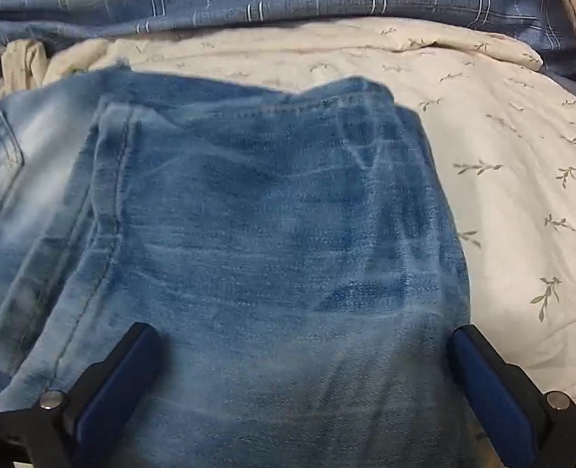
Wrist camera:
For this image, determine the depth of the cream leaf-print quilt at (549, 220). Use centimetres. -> 13.7 cm.
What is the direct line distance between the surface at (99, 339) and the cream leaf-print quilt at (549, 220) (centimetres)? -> 20.6 cm
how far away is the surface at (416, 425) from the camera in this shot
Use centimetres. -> 7.9 cm, roughly.
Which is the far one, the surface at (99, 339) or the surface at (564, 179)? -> My answer is the surface at (564, 179).
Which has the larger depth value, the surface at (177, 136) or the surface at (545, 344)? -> The surface at (177, 136).
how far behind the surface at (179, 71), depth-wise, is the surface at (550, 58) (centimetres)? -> 6.9 cm more distance.
